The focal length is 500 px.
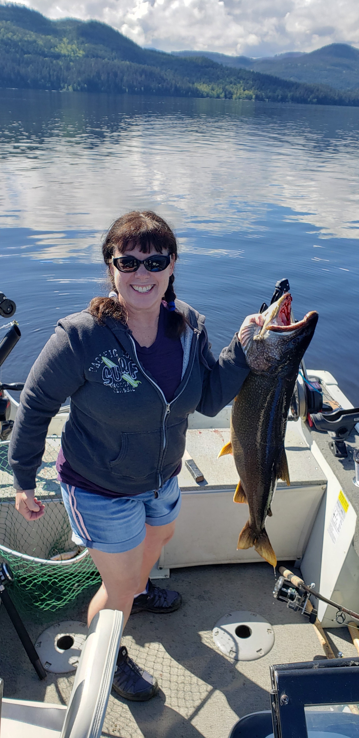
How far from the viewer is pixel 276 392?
243cm

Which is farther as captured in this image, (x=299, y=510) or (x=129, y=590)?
(x=299, y=510)

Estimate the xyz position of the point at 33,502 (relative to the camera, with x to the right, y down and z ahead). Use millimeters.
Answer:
(-719, 659, 2457)

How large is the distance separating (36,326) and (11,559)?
6.29 metres

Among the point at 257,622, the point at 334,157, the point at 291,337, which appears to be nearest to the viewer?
the point at 291,337

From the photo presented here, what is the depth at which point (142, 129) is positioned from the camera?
40875 millimetres

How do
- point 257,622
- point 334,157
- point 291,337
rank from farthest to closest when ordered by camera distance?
point 334,157 → point 257,622 → point 291,337

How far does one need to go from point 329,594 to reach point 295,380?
169 centimetres

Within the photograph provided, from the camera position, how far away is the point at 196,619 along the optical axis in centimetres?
349

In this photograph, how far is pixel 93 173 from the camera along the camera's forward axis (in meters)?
21.6

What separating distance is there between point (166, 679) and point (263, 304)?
237cm

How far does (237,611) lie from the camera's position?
3.55m

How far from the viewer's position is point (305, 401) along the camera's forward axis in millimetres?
3152

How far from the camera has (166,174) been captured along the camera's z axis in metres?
21.9

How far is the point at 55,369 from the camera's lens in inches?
84.7

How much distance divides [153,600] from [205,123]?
52880 millimetres

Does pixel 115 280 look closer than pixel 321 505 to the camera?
Yes

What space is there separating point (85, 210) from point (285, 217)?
646 cm

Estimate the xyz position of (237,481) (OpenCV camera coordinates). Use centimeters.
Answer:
(40, 79, 349)

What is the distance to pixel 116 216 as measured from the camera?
15672 millimetres

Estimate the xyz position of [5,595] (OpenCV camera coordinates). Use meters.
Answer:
(-0.96, 1.26, 2.76)

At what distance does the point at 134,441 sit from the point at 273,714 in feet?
4.05

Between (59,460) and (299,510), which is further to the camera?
(299,510)
